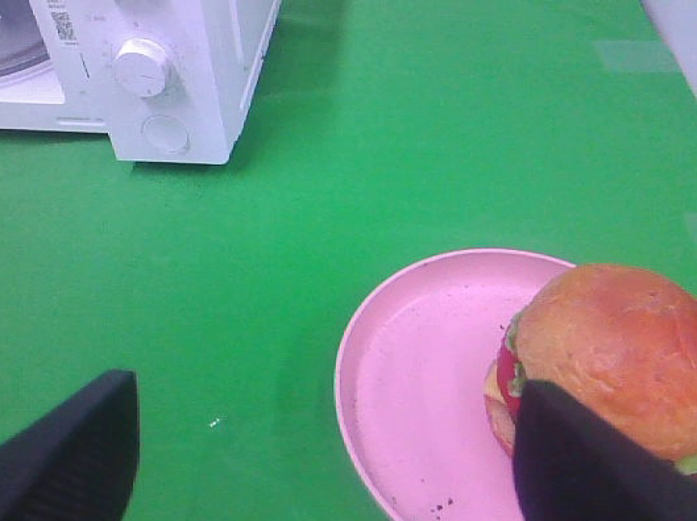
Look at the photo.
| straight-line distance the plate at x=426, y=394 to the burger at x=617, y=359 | 0.12 metres. |
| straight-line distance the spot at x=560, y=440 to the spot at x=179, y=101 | 0.43 metres. |
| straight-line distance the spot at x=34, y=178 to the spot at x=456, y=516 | 0.41 metres. |
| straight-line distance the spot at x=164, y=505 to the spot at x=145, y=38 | 0.30 metres. |
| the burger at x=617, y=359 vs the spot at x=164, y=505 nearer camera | The burger at x=617, y=359. |
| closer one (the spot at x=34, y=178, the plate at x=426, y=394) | The plate at x=426, y=394. |
